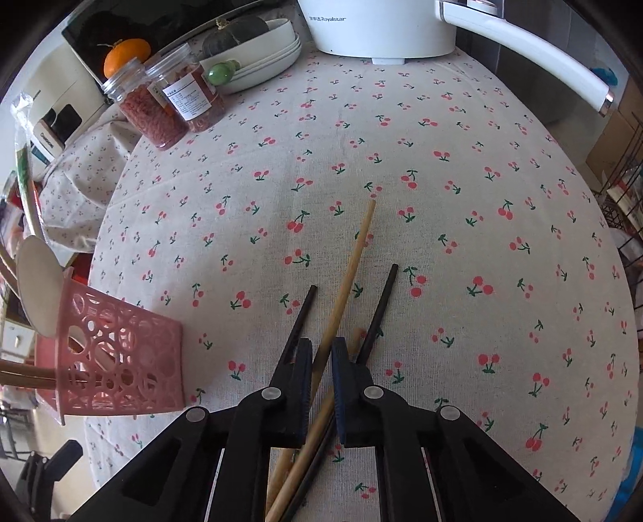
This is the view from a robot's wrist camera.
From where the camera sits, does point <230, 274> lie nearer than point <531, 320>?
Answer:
no
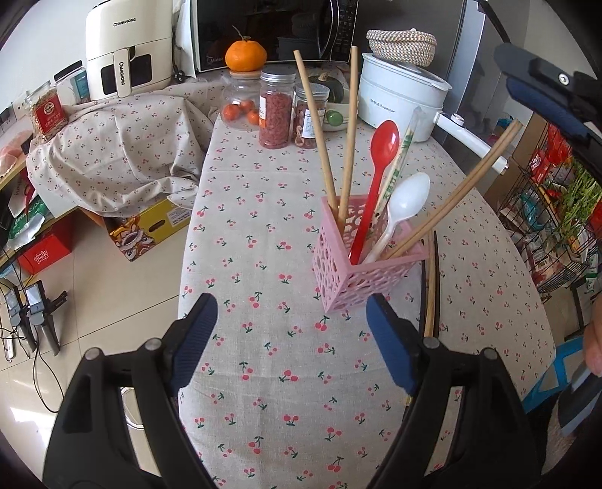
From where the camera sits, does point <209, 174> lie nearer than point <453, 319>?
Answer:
no
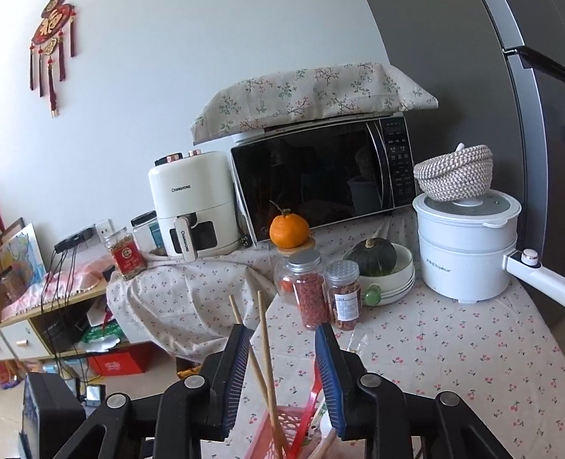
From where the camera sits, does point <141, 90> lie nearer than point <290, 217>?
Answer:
no
